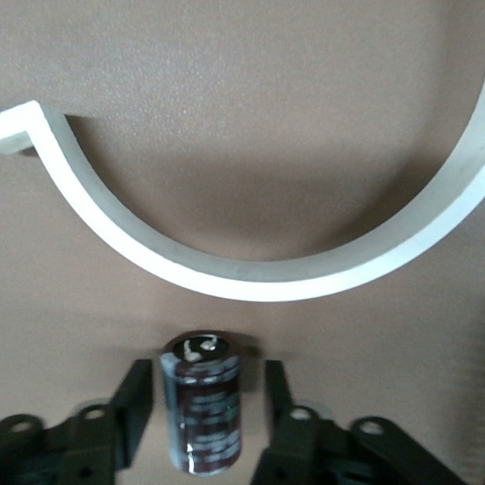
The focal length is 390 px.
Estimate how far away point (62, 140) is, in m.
0.12
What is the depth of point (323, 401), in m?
0.17
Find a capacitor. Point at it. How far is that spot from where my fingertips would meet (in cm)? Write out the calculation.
Where the fingertips would meet: pixel (207, 394), depth ≈ 16.4 cm
Capacitor: pixel (200, 361), depth ≈ 13.9 cm
Forward = object depth − fingertip depth = 13.9 − 16.4 = -2.5 cm
Right of the fingertips ≈ -0.1 cm
Down from the fingertips ≈ -2.2 cm
Total distance = √(forward² + right² + down²) = √((-2.5)² + (-0.1)² + (-2.2)²) = 3.3 cm
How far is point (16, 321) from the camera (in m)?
0.16
